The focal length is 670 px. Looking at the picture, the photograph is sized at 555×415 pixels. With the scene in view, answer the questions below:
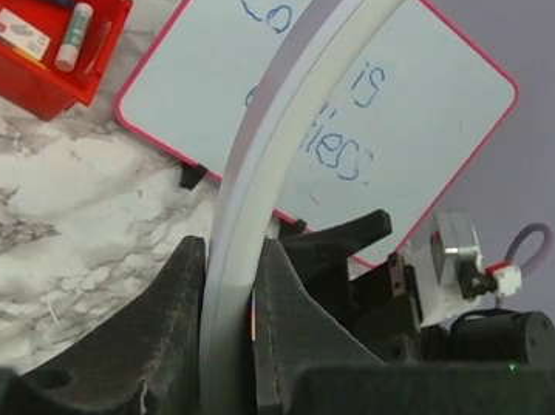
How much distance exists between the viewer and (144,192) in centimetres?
71.8

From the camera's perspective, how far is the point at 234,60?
27.59 inches

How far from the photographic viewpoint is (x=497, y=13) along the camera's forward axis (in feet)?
3.089

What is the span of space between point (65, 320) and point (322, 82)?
570mm

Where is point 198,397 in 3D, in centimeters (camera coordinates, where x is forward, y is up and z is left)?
(11.3, -3.1, 1.3)

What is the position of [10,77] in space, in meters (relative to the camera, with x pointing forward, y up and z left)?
(0.604, 0.120, 0.247)

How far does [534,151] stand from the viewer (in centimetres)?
90.8

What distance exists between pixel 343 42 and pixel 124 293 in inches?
23.59

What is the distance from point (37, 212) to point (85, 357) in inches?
23.04

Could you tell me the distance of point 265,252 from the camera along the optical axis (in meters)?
0.129

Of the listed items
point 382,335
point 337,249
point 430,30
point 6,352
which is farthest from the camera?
point 430,30

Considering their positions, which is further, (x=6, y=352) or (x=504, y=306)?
(x=504, y=306)

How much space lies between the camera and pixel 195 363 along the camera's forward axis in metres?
0.109

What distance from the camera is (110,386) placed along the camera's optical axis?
70mm

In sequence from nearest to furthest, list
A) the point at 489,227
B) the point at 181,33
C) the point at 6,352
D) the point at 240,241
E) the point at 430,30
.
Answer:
the point at 240,241 → the point at 6,352 → the point at 181,33 → the point at 430,30 → the point at 489,227

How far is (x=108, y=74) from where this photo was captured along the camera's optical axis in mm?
726

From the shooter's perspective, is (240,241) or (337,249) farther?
(337,249)

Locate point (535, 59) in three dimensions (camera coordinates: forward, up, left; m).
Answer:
(0.901, 0.202, -0.350)

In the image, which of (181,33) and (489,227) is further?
(489,227)

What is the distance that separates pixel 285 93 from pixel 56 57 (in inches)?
24.37

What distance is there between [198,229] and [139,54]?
21.3cm

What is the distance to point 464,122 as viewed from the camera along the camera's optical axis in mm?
830

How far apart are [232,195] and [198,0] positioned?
0.591 metres
